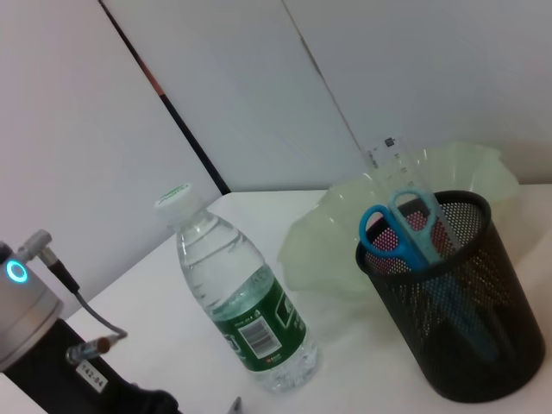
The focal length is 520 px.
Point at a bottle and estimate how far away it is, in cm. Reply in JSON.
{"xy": [242, 302], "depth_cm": 37.7}
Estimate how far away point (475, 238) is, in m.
0.279
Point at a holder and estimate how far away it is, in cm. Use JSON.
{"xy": [466, 328], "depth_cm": 29.7}
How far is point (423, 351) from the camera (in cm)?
31.9
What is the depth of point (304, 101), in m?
0.653
